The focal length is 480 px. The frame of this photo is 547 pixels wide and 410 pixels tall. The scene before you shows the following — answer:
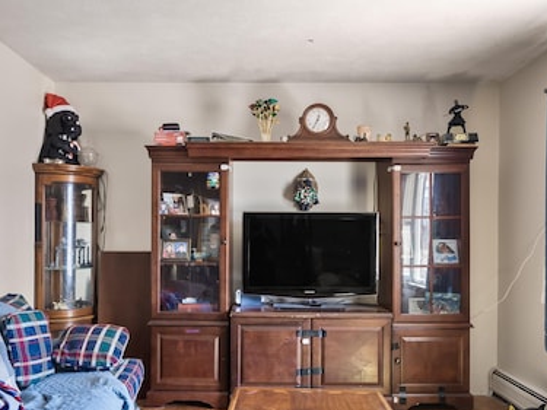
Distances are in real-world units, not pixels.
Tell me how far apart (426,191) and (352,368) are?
4.57ft

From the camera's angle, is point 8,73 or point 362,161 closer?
point 8,73

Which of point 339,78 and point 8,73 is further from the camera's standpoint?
point 339,78

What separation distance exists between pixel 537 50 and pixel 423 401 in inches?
98.6

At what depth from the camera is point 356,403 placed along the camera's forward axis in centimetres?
229

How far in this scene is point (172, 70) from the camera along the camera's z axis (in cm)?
370

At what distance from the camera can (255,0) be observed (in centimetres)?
262

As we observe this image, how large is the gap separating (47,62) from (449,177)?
9.96ft

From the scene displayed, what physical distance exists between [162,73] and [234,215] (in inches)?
47.8

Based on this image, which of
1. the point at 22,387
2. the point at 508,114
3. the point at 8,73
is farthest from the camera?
the point at 508,114

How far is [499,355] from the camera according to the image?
382 cm

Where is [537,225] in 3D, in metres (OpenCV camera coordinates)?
(1.79, 0.15, 3.36)

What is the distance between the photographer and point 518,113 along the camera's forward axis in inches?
145

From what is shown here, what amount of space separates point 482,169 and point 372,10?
1822mm

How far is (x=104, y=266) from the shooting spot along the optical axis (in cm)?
381

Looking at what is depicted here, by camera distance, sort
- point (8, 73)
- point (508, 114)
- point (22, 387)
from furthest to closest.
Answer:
point (508, 114) → point (8, 73) → point (22, 387)

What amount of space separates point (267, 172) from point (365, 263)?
1.05 meters

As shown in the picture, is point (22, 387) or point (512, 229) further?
point (512, 229)

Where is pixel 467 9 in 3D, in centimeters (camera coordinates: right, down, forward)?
(104, -105, 274)

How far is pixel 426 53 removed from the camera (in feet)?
11.1

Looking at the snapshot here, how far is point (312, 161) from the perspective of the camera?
150 inches

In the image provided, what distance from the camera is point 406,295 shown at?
3.54 m

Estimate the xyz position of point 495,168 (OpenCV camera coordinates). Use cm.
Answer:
(176, -28, 395)
